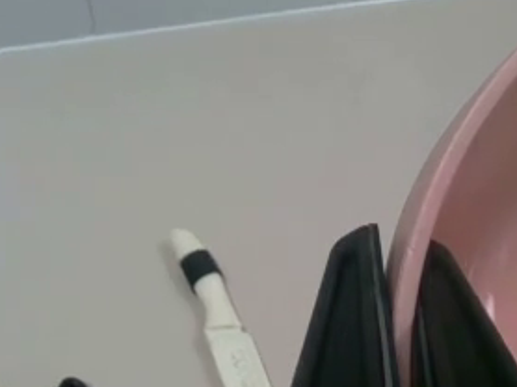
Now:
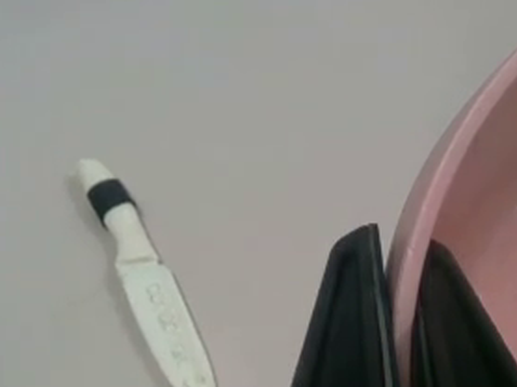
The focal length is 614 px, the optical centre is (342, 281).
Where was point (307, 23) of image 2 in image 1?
[373, 96]
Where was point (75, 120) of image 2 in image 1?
[167, 189]
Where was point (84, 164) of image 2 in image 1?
[176, 234]
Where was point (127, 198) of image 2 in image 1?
[215, 268]
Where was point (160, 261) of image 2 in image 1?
[243, 329]
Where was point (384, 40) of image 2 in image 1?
[443, 114]
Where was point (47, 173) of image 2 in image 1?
[144, 240]
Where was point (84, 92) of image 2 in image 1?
[175, 162]
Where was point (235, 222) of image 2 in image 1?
[307, 292]
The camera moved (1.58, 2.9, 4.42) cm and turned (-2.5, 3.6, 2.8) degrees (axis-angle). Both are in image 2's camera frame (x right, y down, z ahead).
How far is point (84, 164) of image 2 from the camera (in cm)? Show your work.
Match in image 1: (176, 234)
Lens distortion: small
With the camera's turn undone = (176, 234) rotated by (2.5, -3.6, -2.8) degrees = (130, 215)
Disparity in y = 215 - 164 = 51 px
Pixels from centre = 215 - 281 = -66 px
Depth = (focal length * move down - pixels from centre * move ahead) / disparity = (614 * 2.9 - (-66) * 4.42) / 51 = (1780.6 - (-291.72)) / 51 = 2072.32 / 51 = 40.6 cm
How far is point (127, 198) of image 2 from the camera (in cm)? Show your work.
Match in image 1: (215, 268)
Lens distortion: small
With the camera's turn undone = (215, 268) rotated by (2.5, -3.6, -2.8) degrees = (173, 248)
Disparity in y = 248 - 198 = 50 px
Pixels from centre = 248 - 281 = -33 px
Depth = (focal length * move down - pixels from centre * move ahead) / disparity = (614 * 2.9 - (-33) * 4.42) / 50 = (1780.6 - (-145.86)) / 50 = 1926.46 / 50 = 38.5 cm
